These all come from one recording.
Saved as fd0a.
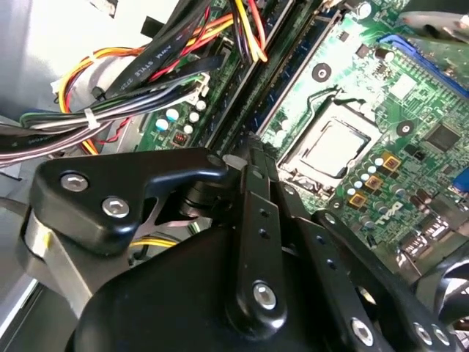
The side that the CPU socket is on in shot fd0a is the right.
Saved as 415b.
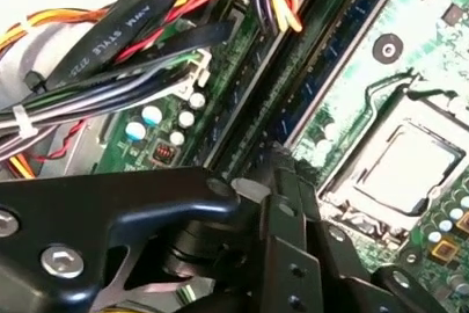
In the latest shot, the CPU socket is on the right.
